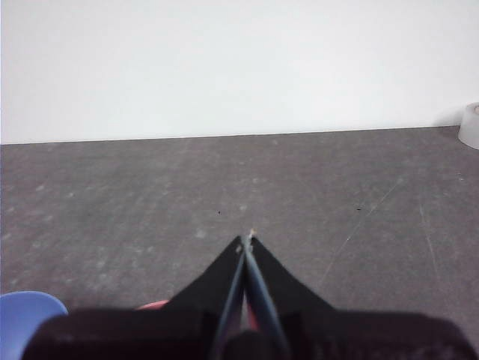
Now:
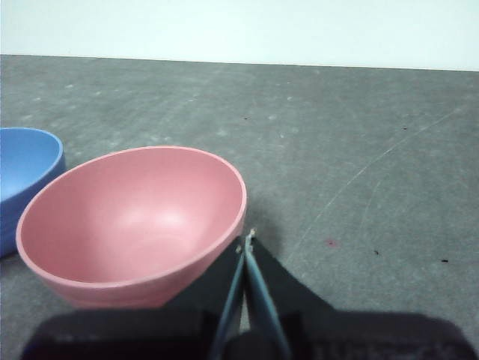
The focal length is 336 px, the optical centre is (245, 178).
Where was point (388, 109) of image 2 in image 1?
[342, 185]
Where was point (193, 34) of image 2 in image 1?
[155, 115]
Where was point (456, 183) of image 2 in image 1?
[407, 272]
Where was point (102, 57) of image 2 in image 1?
[65, 141]
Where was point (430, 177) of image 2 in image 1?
[385, 267]
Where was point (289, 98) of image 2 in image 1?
[254, 180]
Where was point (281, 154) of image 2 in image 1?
hidden
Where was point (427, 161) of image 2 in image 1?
[381, 248]
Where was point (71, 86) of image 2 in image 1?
[42, 187]
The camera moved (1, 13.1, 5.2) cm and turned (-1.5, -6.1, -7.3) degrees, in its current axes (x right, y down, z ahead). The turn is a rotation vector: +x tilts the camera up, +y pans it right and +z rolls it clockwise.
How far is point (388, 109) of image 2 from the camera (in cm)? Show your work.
Same point in image 1: (342, 185)
Lens distortion: small
Without the rotation = (342, 185) rotated by (1.5, 6.1, 7.3) degrees = (381, 191)
Disparity in y = 191 - 109 = 82 px
Pixels from centre = 191 - 178 = 13 px
Depth = (focal length * move down - pixels from centre * move ahead) / disparity = (336 * 13.1 - 13 * 5.2) / 82 = (4401.6 - 67.6) / 82 = 4334 / 82 = 52.9 cm
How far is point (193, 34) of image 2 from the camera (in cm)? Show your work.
Same point in image 1: (155, 115)
Lens distortion: small
Without the rotation = (155, 115) rotated by (1.5, 6.1, 7.3) degrees = (201, 99)
Disparity in y = 99 - 34 = 65 px
Pixels from centre = 99 - 178 = -79 px
Depth = (focal length * move down - pixels from centre * move ahead) / disparity = (336 * 13.1 - (-79) * 5.2) / 65 = (4401.6 - (-410.8)) / 65 = 4812.4 / 65 = 74.0 cm
